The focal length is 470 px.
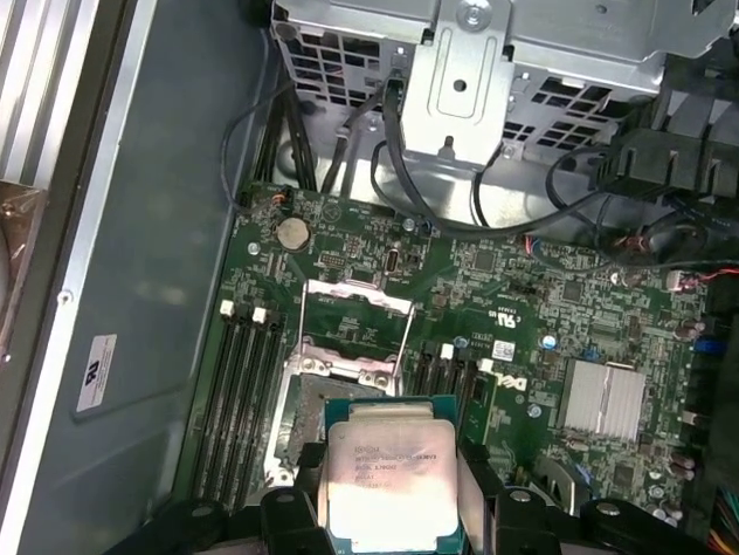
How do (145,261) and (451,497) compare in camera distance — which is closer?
(451,497)

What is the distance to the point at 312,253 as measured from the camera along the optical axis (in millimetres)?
298

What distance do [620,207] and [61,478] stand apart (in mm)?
330

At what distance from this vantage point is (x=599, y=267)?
29.0 cm

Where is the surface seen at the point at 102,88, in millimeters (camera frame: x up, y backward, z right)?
(62, -152, -88)

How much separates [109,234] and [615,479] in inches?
12.07

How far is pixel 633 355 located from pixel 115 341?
290mm

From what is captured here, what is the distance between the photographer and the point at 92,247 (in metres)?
0.149

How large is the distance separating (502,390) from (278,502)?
211 millimetres

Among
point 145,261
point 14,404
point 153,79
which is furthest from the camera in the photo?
point 145,261

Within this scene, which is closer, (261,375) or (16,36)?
(261,375)

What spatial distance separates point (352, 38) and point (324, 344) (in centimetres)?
17.4

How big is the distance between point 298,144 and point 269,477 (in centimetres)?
21.4

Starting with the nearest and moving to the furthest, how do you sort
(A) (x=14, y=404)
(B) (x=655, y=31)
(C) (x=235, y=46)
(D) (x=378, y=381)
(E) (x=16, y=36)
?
(A) (x=14, y=404)
(B) (x=655, y=31)
(C) (x=235, y=46)
(D) (x=378, y=381)
(E) (x=16, y=36)

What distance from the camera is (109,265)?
0.543 ft

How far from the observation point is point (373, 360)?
29.0cm

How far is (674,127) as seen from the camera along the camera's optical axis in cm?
22.5

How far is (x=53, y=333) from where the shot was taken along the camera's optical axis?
0.146 metres

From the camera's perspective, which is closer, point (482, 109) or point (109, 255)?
point (109, 255)

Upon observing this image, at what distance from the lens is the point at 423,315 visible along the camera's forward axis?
29.4 centimetres

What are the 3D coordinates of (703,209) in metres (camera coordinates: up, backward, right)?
(0.034, -0.230, 0.166)

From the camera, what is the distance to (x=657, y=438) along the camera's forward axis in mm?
286

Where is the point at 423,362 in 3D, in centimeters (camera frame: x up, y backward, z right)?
(-5.2, -28.7, 3.3)
